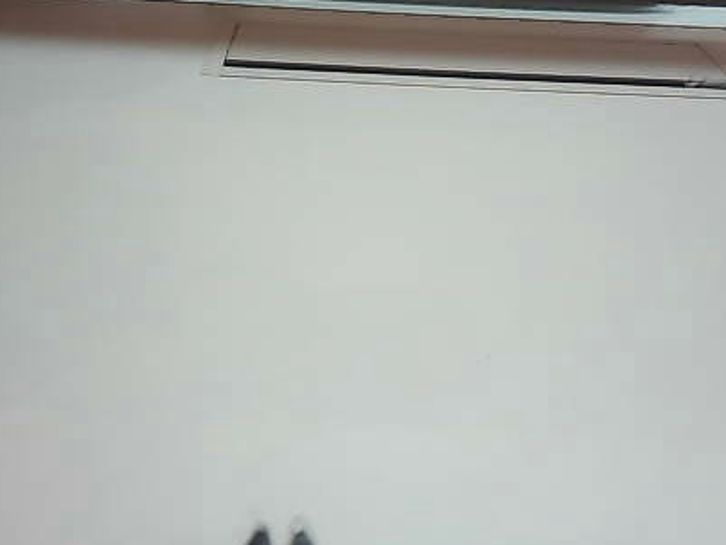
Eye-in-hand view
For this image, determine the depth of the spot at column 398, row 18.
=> Roughly 68.5 centimeters
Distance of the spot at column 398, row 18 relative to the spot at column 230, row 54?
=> Roughly 16.5 centimeters
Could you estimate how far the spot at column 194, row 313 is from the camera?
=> Roughly 35.2 centimeters
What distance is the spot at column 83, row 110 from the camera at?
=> Roughly 50.8 centimeters
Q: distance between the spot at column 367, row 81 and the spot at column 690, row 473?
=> Roughly 36.2 centimeters
